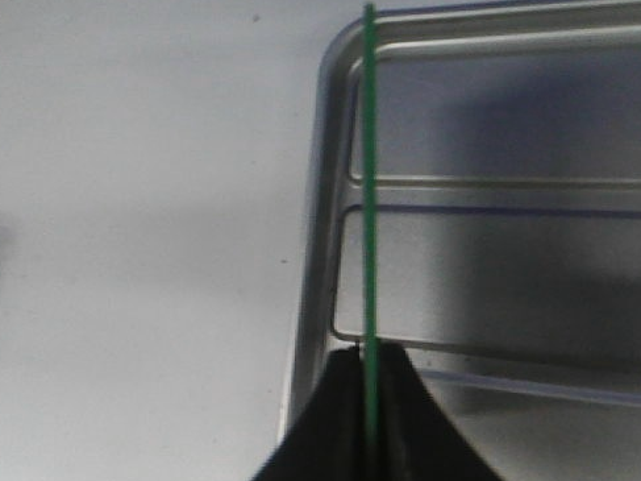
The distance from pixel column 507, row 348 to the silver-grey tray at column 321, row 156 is 75 mm.
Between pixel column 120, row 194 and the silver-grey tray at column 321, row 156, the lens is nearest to the silver-grey tray at column 321, row 156.
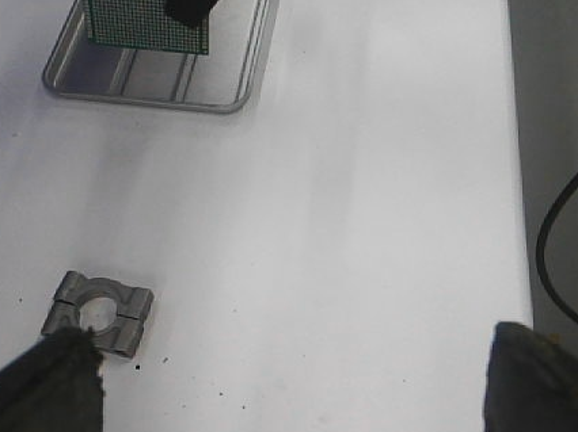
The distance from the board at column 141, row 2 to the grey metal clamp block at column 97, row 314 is 197 mm.
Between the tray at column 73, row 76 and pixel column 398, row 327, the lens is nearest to pixel column 398, row 327.
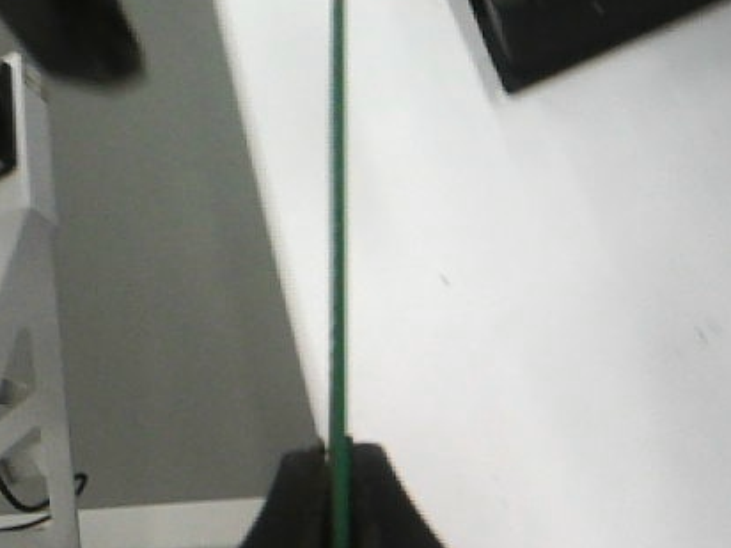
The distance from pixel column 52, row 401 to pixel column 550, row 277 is 298 mm.
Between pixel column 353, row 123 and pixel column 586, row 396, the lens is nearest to pixel column 586, row 396.
